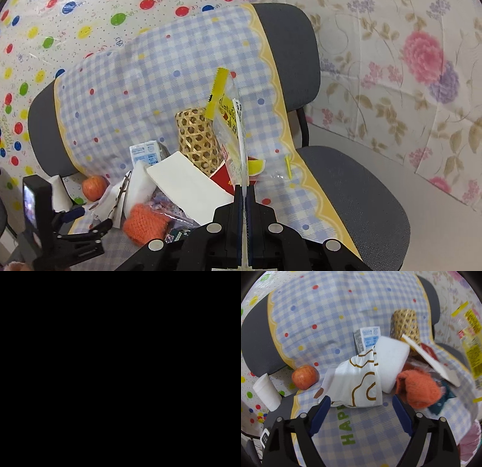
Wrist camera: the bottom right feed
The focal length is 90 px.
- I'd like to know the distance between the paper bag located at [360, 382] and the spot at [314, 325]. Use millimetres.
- ~180 millimetres
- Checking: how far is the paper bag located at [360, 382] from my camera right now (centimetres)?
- ~17.5 centimetres
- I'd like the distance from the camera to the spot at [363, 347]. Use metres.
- ~0.220 metres
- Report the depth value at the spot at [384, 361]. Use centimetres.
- ~17.0 centimetres
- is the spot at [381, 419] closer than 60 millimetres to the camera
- No
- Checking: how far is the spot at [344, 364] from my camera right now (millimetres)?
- ~228 millimetres
